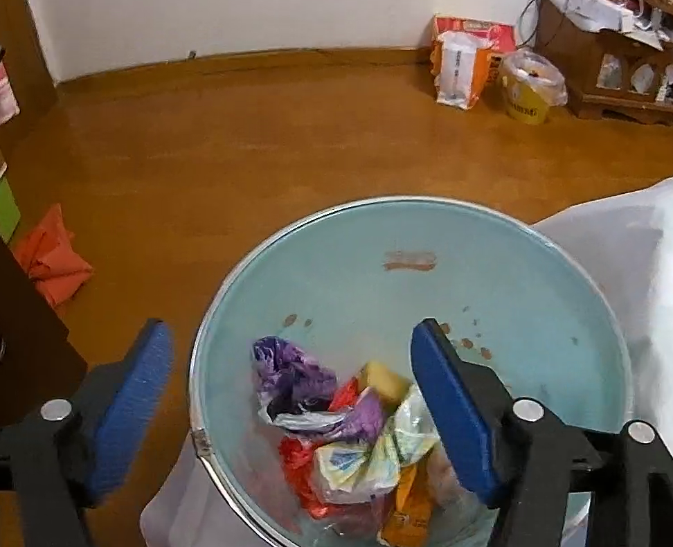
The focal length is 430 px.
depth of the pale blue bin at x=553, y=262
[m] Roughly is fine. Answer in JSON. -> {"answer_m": 0.24}
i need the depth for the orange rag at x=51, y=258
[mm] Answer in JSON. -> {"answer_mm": 942}
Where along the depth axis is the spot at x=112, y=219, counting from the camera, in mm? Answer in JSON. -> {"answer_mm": 1147}
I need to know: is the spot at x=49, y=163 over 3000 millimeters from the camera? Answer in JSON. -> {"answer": false}
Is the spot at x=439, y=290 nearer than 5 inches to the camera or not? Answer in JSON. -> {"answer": false}
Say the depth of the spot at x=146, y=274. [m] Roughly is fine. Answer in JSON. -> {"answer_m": 1.02}
